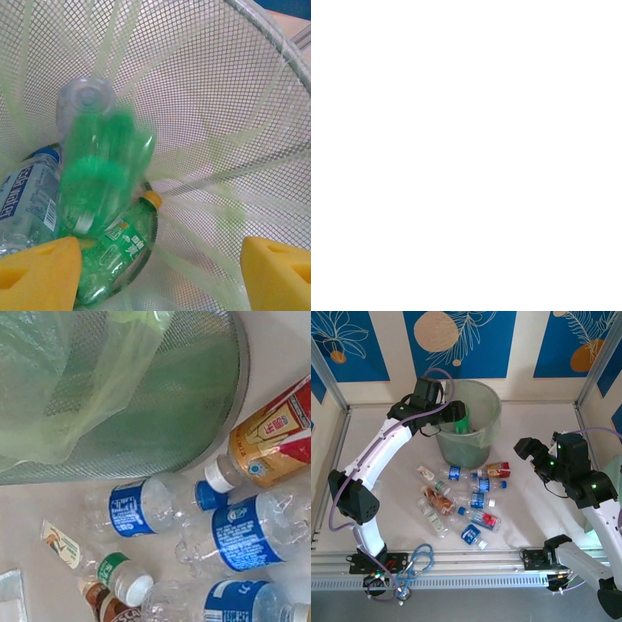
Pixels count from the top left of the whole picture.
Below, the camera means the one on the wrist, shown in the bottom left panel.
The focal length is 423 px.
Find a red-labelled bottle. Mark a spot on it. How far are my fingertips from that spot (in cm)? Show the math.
Where the fingertips would meet: pixel (111, 602), depth ~ 9.4 cm
Red-labelled bottle: pixel (296, 430), depth ~ 30.0 cm
Forward = object depth - fingertip depth = 30.0 - 9.4 = 20.6 cm
Right of the fingertips ~ 13.5 cm
Down from the fingertips ~ -4.9 cm
Total distance = sqrt(forward**2 + right**2 + down**2) = sqrt(20.6**2 + 13.5**2 + (-4.9)**2) = 25.1 cm
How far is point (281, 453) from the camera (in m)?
0.31
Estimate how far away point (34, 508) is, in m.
0.65
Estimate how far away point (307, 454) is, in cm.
30.0
